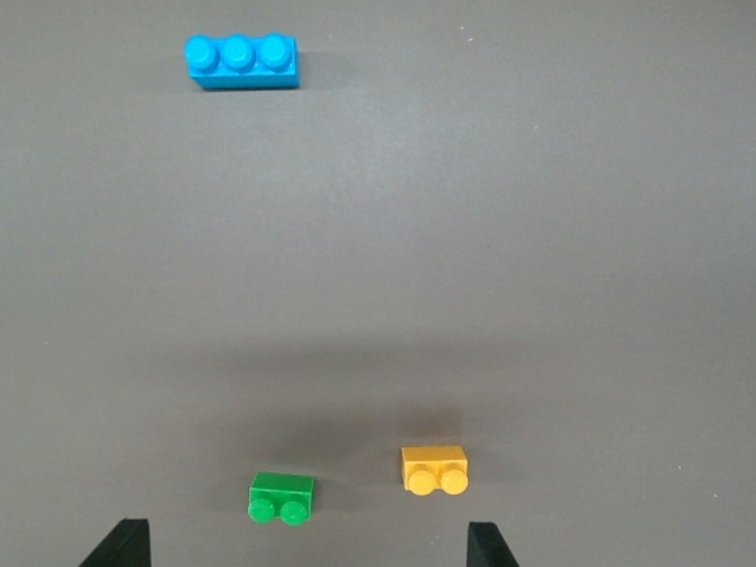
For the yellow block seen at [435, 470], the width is 6.4 centimeters.
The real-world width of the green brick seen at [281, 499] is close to 6.2 centimeters.
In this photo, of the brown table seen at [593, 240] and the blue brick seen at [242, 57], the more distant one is the brown table.
